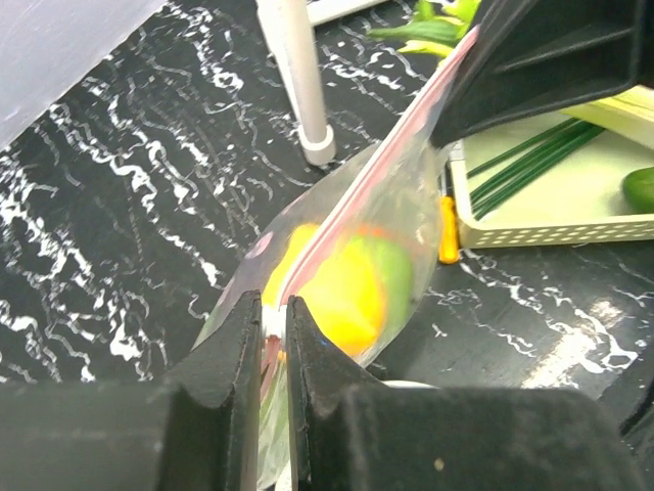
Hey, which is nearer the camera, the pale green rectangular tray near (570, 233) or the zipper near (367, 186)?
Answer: the zipper
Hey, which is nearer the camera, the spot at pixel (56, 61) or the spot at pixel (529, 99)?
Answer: the spot at pixel (529, 99)
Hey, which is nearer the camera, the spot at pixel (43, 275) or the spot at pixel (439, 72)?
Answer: the spot at pixel (439, 72)
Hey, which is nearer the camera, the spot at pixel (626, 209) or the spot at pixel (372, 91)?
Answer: the spot at pixel (626, 209)
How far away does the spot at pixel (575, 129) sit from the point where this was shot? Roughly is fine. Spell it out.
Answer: four hundred sixty-three millimetres
